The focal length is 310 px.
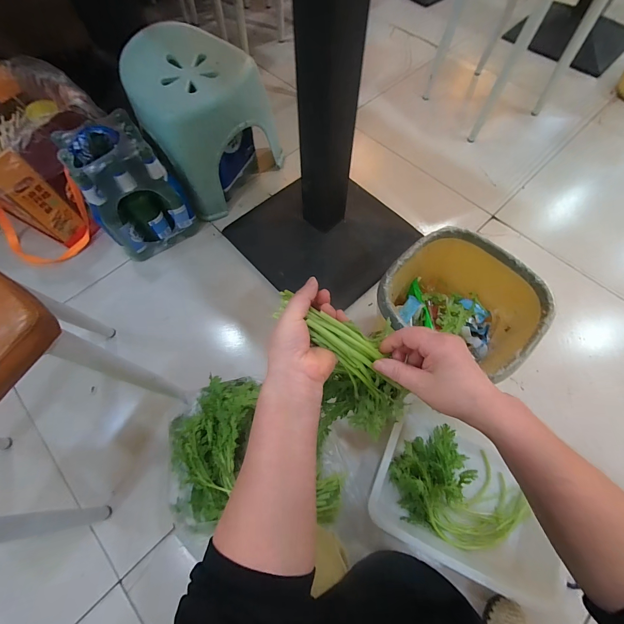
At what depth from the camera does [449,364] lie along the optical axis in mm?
280

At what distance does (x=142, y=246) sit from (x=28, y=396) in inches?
16.51

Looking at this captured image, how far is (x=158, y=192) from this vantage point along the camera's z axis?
72.4cm

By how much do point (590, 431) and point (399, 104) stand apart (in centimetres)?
115.0

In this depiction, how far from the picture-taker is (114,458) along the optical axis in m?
0.65

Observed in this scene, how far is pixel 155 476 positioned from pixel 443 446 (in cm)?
58.2

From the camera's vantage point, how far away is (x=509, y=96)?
42.58 inches

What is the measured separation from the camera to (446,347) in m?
0.28

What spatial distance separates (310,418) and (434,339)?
5.46 inches

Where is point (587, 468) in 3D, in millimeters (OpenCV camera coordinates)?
(225, 128, 254)

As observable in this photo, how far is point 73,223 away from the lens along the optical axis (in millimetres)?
819

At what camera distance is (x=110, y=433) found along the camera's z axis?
0.70m

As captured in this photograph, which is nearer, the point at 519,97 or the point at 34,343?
the point at 34,343

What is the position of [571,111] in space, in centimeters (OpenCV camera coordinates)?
(88.2, -68.4, 105.8)

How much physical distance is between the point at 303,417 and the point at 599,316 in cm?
83.8

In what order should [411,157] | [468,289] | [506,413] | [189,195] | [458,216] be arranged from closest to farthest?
[506,413] → [468,289] → [189,195] → [458,216] → [411,157]

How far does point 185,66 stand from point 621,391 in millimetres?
1240

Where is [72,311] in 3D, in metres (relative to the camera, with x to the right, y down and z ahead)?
(-0.460, -0.001, 0.596)

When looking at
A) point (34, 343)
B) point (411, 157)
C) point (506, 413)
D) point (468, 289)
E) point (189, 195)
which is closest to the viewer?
point (506, 413)

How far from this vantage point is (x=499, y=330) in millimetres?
588

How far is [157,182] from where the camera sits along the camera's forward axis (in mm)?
704

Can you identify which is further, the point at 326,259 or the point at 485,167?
the point at 485,167

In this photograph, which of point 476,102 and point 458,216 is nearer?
point 458,216
